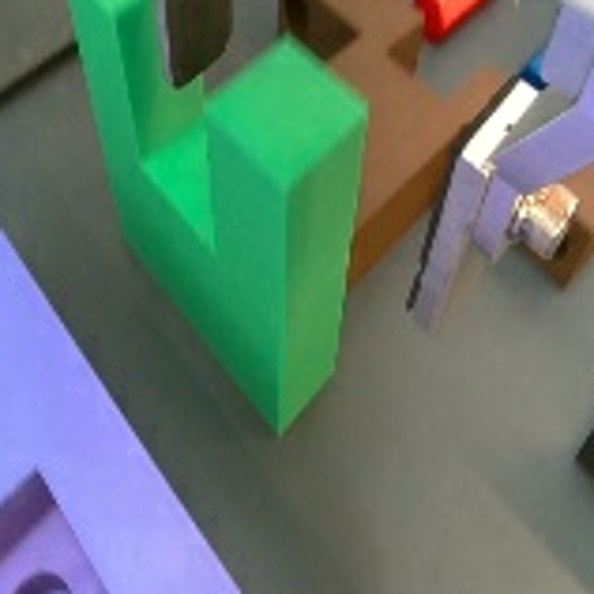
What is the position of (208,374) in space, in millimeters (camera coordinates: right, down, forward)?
(-34, 22, 227)

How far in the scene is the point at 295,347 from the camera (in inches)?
7.34

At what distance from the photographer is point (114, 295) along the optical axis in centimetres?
24.1

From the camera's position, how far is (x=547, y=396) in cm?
22.9

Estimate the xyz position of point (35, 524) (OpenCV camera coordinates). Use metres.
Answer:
(-0.074, 0.048, 0.163)

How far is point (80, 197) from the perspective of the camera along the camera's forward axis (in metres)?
0.26

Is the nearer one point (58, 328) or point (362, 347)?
point (58, 328)

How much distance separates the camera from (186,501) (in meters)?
0.20

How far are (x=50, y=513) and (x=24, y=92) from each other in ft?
0.63

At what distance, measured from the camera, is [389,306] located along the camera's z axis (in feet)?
0.80

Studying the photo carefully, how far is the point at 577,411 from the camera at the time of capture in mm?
227

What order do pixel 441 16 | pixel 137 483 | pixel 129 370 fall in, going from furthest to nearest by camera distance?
1. pixel 441 16
2. pixel 129 370
3. pixel 137 483

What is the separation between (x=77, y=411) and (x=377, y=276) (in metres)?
0.14

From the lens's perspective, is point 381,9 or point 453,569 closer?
point 453,569

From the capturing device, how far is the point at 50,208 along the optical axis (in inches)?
10.24

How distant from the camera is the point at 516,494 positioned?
211 millimetres

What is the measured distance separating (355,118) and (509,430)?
4.78 inches

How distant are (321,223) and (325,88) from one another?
2.6cm

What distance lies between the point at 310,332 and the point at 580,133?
108 millimetres

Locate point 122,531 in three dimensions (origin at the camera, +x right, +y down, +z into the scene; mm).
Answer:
(-43, 44, 145)

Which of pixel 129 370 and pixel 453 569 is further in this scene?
pixel 129 370

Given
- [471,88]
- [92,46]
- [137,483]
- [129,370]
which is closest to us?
[137,483]

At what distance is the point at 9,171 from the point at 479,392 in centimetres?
22.1
